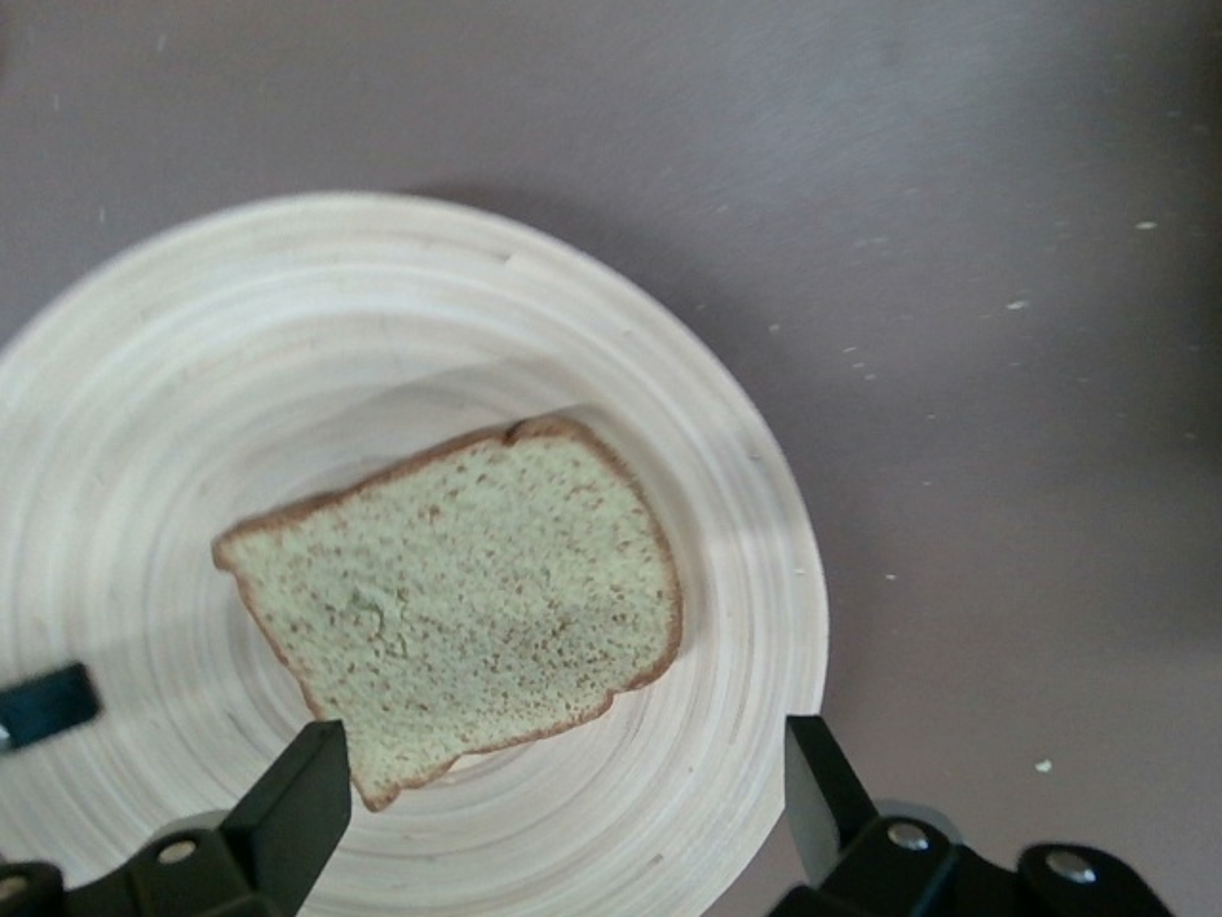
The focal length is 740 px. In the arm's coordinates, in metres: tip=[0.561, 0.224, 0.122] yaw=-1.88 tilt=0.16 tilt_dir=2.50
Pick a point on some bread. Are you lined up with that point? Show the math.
Bread: pixel (464, 602)
Spot straight below the gripper: (595, 563)
Offset right in the picture: about -0.045 m
Offset up in the picture: about -0.013 m
Picture right, in the arm's axes = (cos(yaw), sin(yaw)) = (cos(-1.88), sin(-1.88)) = (-0.304, -0.953)
Picture up, in the arm's axes = (-sin(yaw), cos(yaw)) = (0.953, -0.304)
Move = offset right * picture right + offset up * picture up = -0.045 * (-0.304, -0.953) + (-0.013) * (0.953, -0.304) = (0.001, 0.047) m
Goal = tip + move = (0.561, 0.224) + (0.001, 0.047) = (0.562, 0.271) m
Distance to move = sqrt(0.001^2 + 0.047^2) = 0.047 m
Lined up (within 0.02 m)? 0.047 >= 0.02, so no
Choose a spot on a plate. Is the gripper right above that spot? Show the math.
Plate: pixel (277, 348)
Spot straight below the gripper: (595, 563)
Offset right in the picture: about -0.103 m
Offset up in the picture: about 0.074 m
Picture right, in the arm's axes = (cos(yaw), sin(yaw)) = (cos(-1.88), sin(-1.88)) = (-0.304, -0.953)
Picture up, in the arm's axes = (-sin(yaw), cos(yaw)) = (0.953, -0.304)
Move = offset right * picture right + offset up * picture up = -0.103 * (-0.304, -0.953) + 0.074 * (0.953, -0.304) = (0.102, 0.076) m
Goal = tip + move = (0.561, 0.224) + (0.102, 0.076) = (0.663, 0.300) m
Distance to move = sqrt(0.102^2 + 0.076^2) = 0.127 m
Lined up (within 0.02 m)? 0.127 >= 0.02, so no
